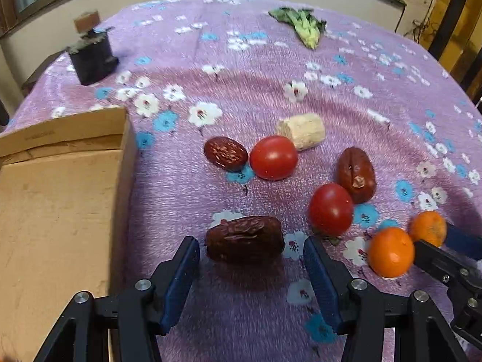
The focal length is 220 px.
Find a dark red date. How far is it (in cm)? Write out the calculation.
Position in the image: (246, 240)
Edge pixels: (205, 240), (283, 240)
Size in the image = 283 - 205 = 78 px
Real size ≈ 4.2 cm
Distance from the camera = focal length × real size / size in the image = 220 × 4.2 / 78 = 11.8 cm
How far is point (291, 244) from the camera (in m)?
0.135
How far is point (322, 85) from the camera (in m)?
0.227
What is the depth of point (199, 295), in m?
0.114
